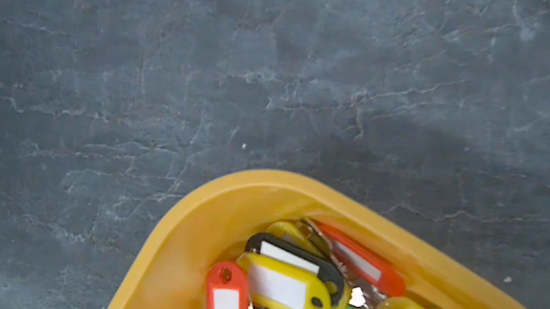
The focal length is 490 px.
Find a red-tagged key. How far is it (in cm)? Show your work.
Position in the image: (370, 267)
Opposite edges: (327, 240), (405, 291)
Span in the image = √((405 − 327)² + (291 − 240)²) = 93 px
Physical span ≈ 3.9 cm
Depth = focal length × physical span / span in the image = 490 × 3.9 / 93 = 20.5 cm
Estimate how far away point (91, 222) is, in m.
0.256
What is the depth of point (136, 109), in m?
0.259
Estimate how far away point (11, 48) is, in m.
0.278
